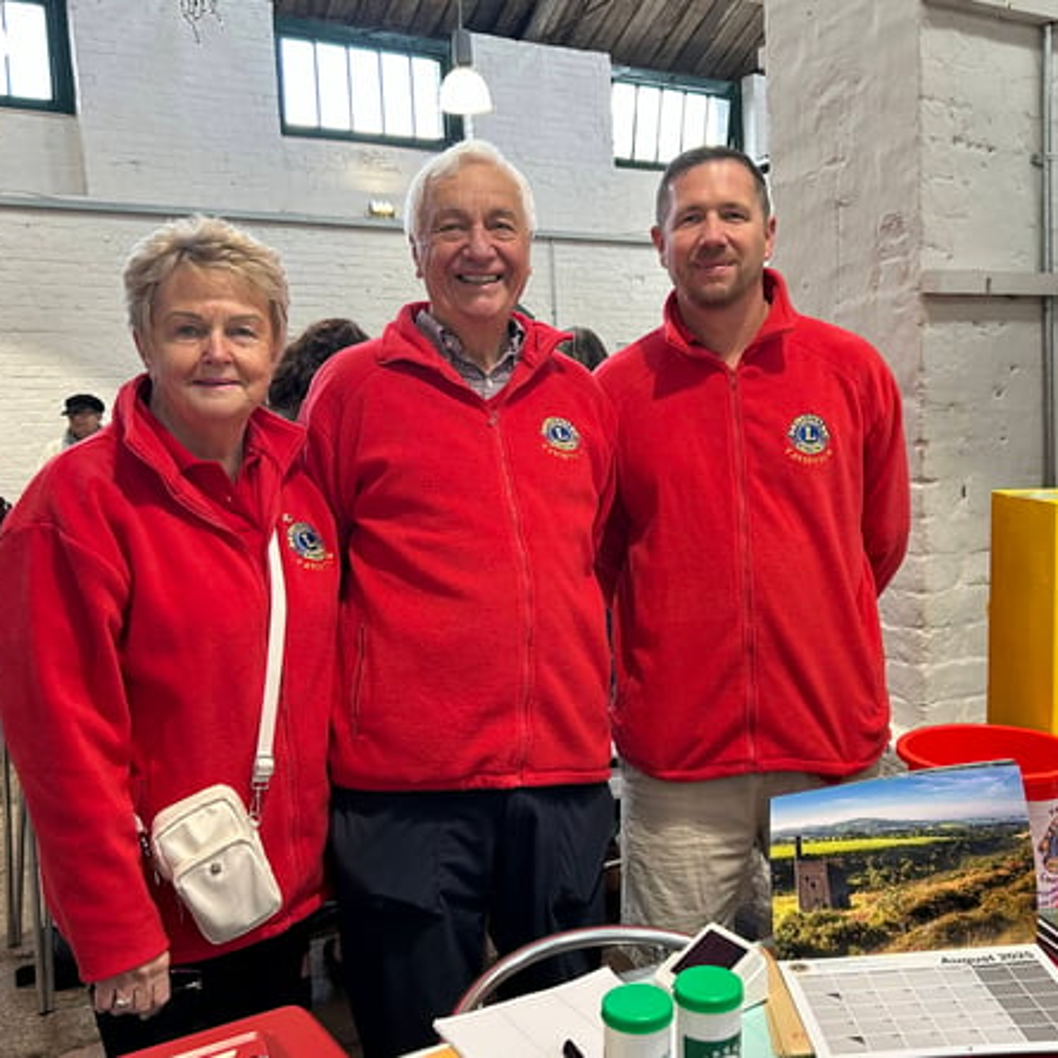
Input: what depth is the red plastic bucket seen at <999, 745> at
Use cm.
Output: 183.8 cm
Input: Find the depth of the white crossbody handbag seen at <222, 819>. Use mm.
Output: 1687 mm
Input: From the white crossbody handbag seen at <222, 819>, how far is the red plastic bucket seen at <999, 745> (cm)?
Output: 107.9 cm
